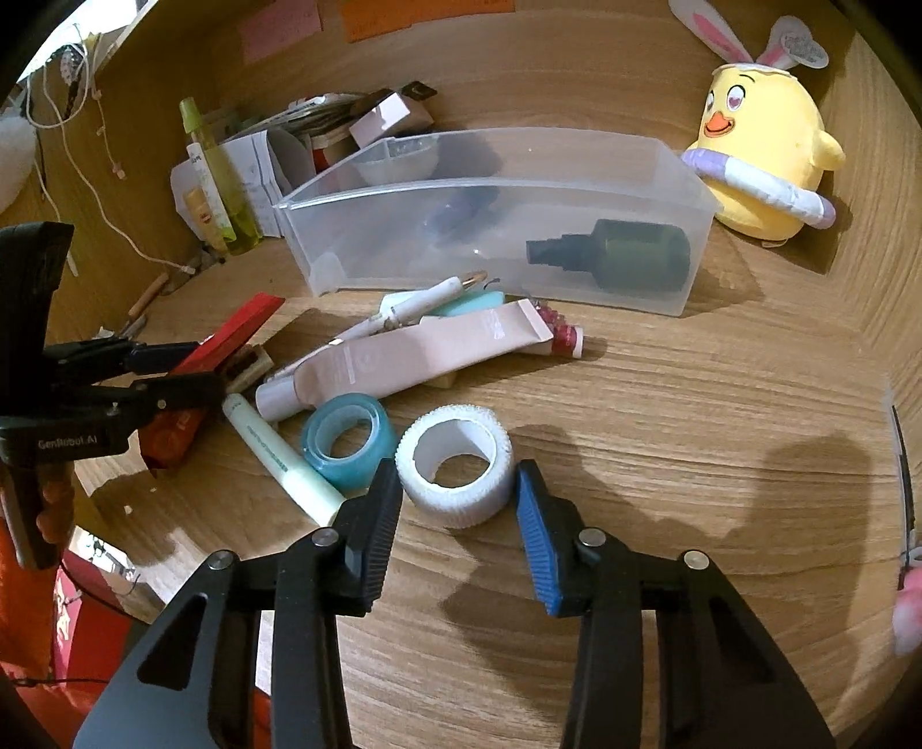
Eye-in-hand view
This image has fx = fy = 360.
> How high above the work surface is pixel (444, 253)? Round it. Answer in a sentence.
Relative to the work surface, the height of pixel (444, 253) is 3 centimeters.
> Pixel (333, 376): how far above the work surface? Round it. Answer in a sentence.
Pixel (333, 376) is 2 centimeters above the work surface.
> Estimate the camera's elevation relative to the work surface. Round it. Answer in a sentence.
The camera is 13 centimeters above the work surface.
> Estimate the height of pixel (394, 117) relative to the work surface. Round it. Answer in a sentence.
Measured up from the work surface, pixel (394, 117) is at 10 centimeters.
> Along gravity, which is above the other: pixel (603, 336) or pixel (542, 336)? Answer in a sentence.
The one that's higher is pixel (542, 336).
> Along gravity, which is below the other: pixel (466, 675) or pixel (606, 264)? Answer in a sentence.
Of pixel (466, 675) and pixel (606, 264), pixel (466, 675) is lower.
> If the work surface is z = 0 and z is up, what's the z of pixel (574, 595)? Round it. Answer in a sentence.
Relative to the work surface, the height of pixel (574, 595) is 5 centimeters.
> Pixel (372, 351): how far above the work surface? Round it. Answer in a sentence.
Pixel (372, 351) is 2 centimeters above the work surface.
